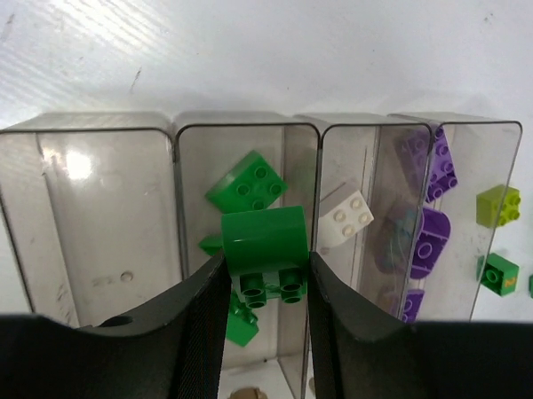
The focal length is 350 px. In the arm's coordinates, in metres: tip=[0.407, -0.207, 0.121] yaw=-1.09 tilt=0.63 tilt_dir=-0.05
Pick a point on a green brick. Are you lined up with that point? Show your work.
Green brick: pixel (251, 186)
Spot straight below the gripper: (269, 256)
Offset right in the picture ≈ 0.017 m (as if seen from straight overhead; perspective puts the point's pixel left of the landing spot)
Offset up in the picture ≈ 0.006 m
Picture right, in the arm's axes = (cos(yaw), sin(yaw)) = (cos(-1.09), sin(-1.09)) = (0.462, -0.887)
Picture up, in the arm's axes = (-sin(yaw), cos(yaw)) = (0.887, 0.462)
Move = offset right × picture right + offset up × picture up = 0.017 × (0.462, -0.887) + 0.006 × (0.887, 0.462) = (0.013, -0.012) m
Goal = tip + move = (0.407, -0.207) + (0.013, -0.012) = (0.420, -0.219) m
Length of the move = √(0.013² + (-0.012)²) = 0.018 m
Lined up (within 0.02 m)? 0.018 < 0.02, so yes
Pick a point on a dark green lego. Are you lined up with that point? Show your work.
Dark green lego: pixel (500, 272)
Spot straight below the gripper: (269, 256)
Offset right in the picture ≈ 0.276 m
Offset up in the picture ≈ -0.108 m
Picture right, in the arm's axes = (cos(yaw), sin(yaw)) = (cos(-1.09), sin(-1.09)) = (0.462, -0.887)
Picture up, in the arm's axes = (-sin(yaw), cos(yaw)) = (0.887, 0.462)
Move = offset right × picture right + offset up × picture up = 0.276 × (0.462, -0.887) + (-0.108) × (0.887, 0.462) = (0.032, -0.295) m
Goal = tip + move = (0.407, -0.207) + (0.032, -0.295) = (0.439, -0.502) m
Length of the move = √(0.032² + (-0.295)²) = 0.297 m
Lined up (within 0.02 m)? 0.297 ≥ 0.02, so no
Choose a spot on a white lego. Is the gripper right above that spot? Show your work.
White lego: pixel (344, 210)
Spot straight below the gripper: (269, 256)
Offset right in the picture ≈ 0.088 m
Offset up in the picture ≈ -0.019 m (as if seen from straight overhead; perspective puts the point's pixel above the landing spot)
Picture right, in the arm's axes = (cos(yaw), sin(yaw)) = (cos(-1.09), sin(-1.09)) = (0.462, -0.887)
Picture up, in the arm's axes = (-sin(yaw), cos(yaw)) = (0.887, 0.462)
Move = offset right × picture right + offset up × picture up = 0.088 × (0.462, -0.887) + (-0.019) × (0.887, 0.462) = (0.024, -0.087) m
Goal = tip + move = (0.407, -0.207) + (0.024, -0.087) = (0.431, -0.294) m
Length of the move = √(0.024² + (-0.087)²) = 0.090 m
Lined up (within 0.02 m)? 0.090 ≥ 0.02, so no
